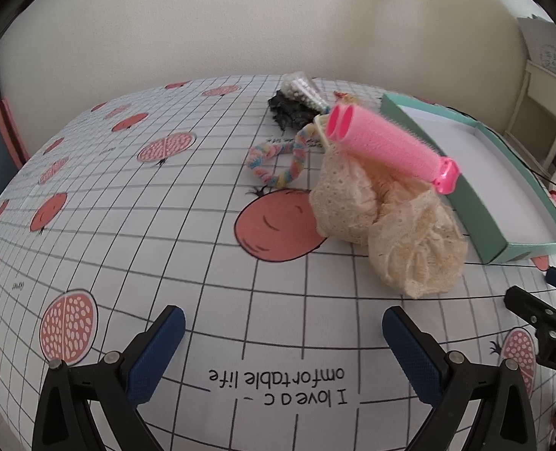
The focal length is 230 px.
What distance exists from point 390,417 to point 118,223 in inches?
8.95

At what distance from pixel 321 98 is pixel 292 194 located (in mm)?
149

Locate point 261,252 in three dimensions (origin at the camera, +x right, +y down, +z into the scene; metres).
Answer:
(-0.010, 0.017, 0.141)

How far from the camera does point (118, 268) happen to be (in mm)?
132

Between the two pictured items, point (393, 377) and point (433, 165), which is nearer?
point (393, 377)

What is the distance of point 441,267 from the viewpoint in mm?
118

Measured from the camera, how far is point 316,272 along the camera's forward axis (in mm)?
132

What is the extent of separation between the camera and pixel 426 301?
116mm

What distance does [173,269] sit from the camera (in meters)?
0.133

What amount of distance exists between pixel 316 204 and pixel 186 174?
5.12 inches

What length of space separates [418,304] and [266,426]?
10.8 cm

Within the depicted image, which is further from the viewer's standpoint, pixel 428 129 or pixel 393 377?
pixel 428 129

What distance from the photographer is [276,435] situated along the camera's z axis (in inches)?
2.89

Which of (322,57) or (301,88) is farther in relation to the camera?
(322,57)

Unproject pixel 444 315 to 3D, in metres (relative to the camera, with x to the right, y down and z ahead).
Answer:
(0.103, 0.054, 0.109)

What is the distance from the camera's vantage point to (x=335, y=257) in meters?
0.139

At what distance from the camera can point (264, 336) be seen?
10.8 centimetres

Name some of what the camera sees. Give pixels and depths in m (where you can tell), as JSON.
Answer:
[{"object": "pink roller", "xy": [392, 147], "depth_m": 0.109}, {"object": "lace scrunchie", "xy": [386, 223]}]
